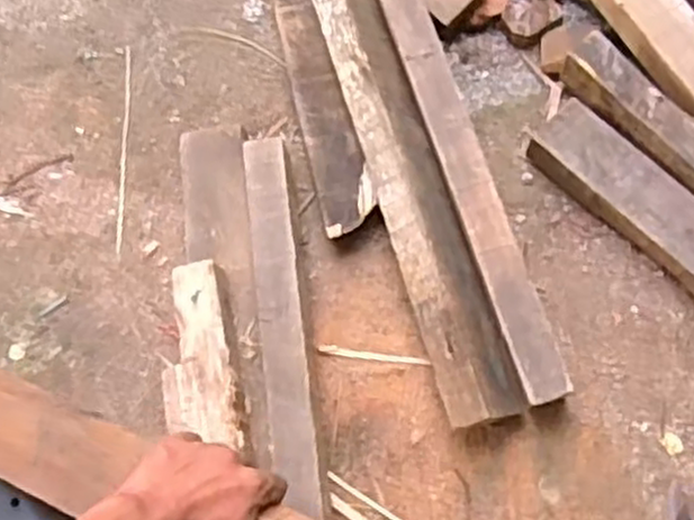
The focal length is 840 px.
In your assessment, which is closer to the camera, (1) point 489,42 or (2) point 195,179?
(2) point 195,179

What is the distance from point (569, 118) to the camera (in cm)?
77.8

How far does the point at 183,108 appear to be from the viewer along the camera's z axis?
0.847 meters

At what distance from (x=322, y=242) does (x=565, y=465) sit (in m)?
0.297

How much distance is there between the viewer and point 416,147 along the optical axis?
76.9 centimetres

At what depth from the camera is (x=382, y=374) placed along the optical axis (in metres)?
0.754

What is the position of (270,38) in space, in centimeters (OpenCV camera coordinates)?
(-7.9, -23.2, 87.3)

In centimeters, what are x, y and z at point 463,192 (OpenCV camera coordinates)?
(10.4, -6.0, 73.5)

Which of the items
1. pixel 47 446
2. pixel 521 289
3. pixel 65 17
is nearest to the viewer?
pixel 47 446

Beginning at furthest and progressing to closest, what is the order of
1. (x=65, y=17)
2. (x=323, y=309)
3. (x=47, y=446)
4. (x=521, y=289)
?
1. (x=65, y=17)
2. (x=323, y=309)
3. (x=521, y=289)
4. (x=47, y=446)

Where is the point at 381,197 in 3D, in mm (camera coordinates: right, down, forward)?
(32, -57, 749)

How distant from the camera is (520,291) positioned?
702 mm

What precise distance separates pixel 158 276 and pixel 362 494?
0.909 feet

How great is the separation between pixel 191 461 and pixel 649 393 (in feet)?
1.334

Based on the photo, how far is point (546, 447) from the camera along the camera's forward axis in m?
0.725

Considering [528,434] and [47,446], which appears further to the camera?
[528,434]

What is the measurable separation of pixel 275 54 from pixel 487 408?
16.74 inches

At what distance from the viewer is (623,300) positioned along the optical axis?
760 mm

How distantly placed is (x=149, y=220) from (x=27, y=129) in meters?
0.170

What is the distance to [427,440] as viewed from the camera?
0.732 metres

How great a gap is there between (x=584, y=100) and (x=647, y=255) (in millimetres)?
160

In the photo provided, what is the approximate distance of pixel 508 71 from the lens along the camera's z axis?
883 millimetres

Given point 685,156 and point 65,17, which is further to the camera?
point 65,17
